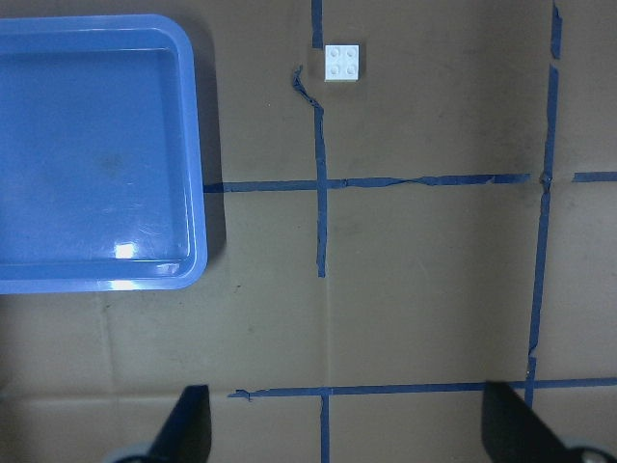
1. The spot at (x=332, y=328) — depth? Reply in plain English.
Roughly 508 millimeters from the viewpoint.
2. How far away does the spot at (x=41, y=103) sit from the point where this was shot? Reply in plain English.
Approximately 453 millimeters.
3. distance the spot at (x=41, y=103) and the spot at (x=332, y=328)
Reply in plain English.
Looks like 385 millimeters.
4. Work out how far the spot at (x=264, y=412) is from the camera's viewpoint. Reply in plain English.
It's about 530 millimeters away.
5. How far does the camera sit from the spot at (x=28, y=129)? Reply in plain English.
458 millimeters.
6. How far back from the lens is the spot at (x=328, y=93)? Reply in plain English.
About 453 millimeters from the camera.
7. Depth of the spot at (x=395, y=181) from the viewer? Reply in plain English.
It's 473 millimeters away.
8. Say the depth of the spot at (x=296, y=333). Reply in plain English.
Maybe 509 millimeters.
